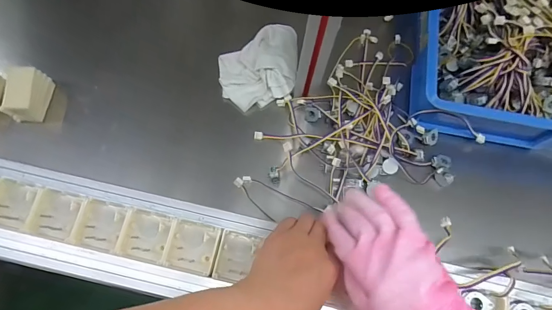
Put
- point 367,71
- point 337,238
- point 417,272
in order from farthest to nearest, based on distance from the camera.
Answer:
point 367,71
point 337,238
point 417,272

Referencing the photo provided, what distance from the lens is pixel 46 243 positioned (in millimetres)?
356

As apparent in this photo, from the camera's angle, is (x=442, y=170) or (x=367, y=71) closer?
(x=442, y=170)

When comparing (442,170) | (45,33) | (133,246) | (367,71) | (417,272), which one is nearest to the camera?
(417,272)

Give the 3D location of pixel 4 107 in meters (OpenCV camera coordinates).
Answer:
(-0.409, -0.072, 0.502)

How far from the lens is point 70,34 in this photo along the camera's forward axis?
4.932ft

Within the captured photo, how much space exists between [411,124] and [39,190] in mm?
531

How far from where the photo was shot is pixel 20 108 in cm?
49.0

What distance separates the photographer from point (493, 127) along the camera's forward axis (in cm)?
55.8

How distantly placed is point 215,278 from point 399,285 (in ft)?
0.600

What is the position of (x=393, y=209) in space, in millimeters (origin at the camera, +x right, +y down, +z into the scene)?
(103, 48, 293)

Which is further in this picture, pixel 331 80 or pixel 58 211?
pixel 331 80

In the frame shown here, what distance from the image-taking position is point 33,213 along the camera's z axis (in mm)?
353

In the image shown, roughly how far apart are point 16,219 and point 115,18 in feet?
5.828

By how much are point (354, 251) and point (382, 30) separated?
0.501 m

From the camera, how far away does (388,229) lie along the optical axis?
11.14 inches

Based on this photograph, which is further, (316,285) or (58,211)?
(58,211)

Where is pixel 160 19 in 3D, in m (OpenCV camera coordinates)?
(-0.736, -0.863, 2.114)

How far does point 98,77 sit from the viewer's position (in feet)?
5.732

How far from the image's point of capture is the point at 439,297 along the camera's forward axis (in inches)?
10.43

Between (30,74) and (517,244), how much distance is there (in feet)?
2.940

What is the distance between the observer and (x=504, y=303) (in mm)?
347

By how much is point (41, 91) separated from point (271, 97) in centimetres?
36.8
